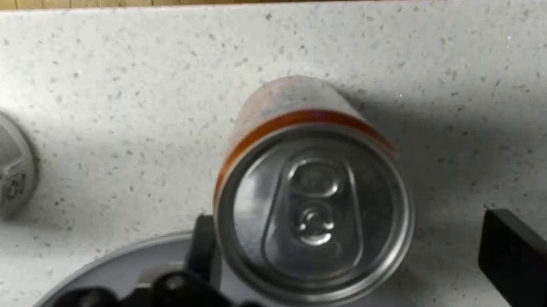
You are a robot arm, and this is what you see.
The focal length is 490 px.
Pixel (328, 275) is it farther from camera than pixel (493, 101)? True or false?
Answer:
false
what depth is pixel (517, 93) at
Answer:
23.1 cm
distance from camera to pixel (225, 50)?
Answer:
22.5 cm
Depth to pixel (239, 24), please.
Answer:
22.2 cm
Distance between pixel (328, 275) and pixel (504, 17) please
Answer:
15.4 cm
Distance of pixel (504, 17) from camera < 12 cm? True or false?
Answer:
false
How far does pixel (514, 115) lie from the point of view of this shot?
Answer:
23.3 cm
How far is it from pixel (239, 24) over to pixel (225, 50)?
Answer:
1.3 cm
